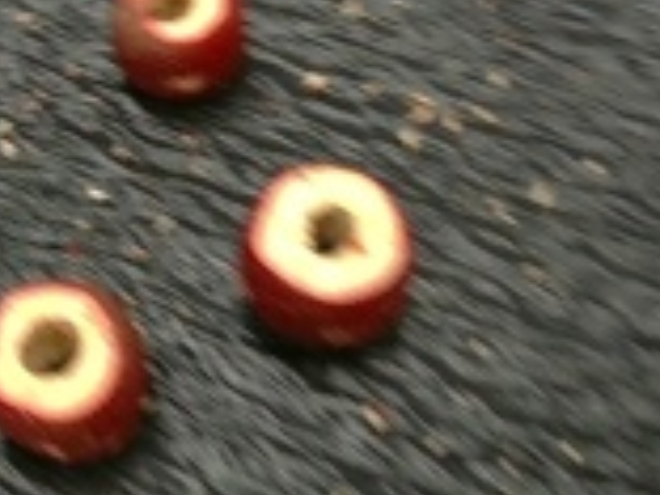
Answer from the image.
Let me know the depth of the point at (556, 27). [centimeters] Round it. Its depth is about 20 cm.
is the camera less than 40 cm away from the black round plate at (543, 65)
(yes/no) Yes.
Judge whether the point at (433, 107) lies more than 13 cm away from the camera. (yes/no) Yes.
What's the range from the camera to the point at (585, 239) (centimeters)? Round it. Approximately 18 cm.
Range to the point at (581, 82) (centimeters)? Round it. 19 cm, roughly.
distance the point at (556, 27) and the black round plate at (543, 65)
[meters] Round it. approx 0.01 m
